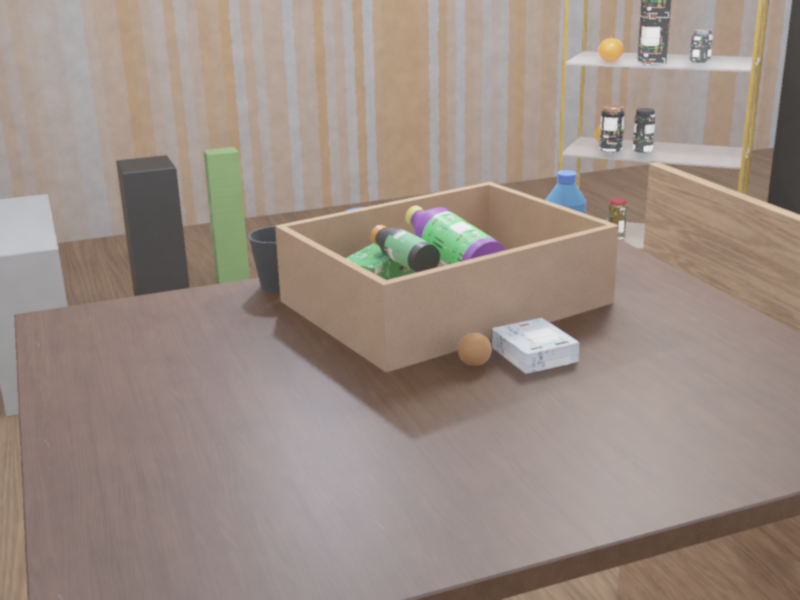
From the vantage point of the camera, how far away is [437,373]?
1245 mm

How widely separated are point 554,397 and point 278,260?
1.626 ft

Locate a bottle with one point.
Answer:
(451, 235)

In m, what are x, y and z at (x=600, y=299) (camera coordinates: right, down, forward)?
(0.294, -0.001, 1.432)

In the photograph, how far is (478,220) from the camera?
5.371 feet

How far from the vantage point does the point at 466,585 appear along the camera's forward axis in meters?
0.860

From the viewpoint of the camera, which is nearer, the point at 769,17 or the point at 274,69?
the point at 274,69

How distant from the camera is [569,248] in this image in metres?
1.365

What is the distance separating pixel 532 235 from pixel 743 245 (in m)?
0.348

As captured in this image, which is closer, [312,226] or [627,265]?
[312,226]

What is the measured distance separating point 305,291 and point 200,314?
0.168 metres

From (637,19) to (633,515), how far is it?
4.802 m

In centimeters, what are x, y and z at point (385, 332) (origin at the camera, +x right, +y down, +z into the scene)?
(-1.8, 4.1, 123.0)

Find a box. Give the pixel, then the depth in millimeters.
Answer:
[534,345], 1249 millimeters

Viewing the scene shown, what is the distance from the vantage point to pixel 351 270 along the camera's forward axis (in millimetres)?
1269

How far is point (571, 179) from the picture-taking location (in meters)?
1.556

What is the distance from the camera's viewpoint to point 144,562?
89.7cm

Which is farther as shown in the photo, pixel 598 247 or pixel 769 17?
pixel 769 17

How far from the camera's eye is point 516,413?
1.143m
